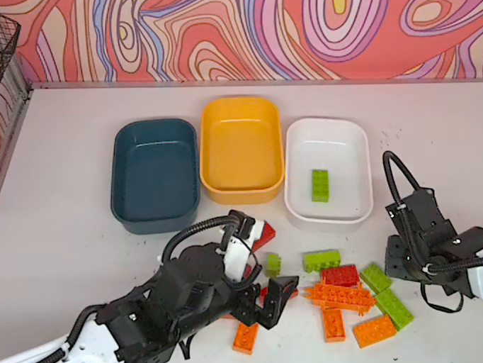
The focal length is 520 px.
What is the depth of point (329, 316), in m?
0.864
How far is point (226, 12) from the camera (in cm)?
115.1
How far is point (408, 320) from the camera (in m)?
0.870
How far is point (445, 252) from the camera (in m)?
0.642
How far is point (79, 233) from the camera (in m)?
0.982
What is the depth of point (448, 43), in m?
1.214
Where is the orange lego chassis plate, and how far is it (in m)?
(353, 298), 0.884 m
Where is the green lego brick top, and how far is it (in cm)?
(310, 262), 93.0 cm
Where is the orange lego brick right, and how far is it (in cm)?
(367, 333), 85.1 cm
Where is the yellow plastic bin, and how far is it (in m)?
(243, 146), 1.110 m
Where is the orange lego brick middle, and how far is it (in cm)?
(333, 322), 86.8 cm
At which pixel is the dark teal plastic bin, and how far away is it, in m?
(156, 182), 1.094 m
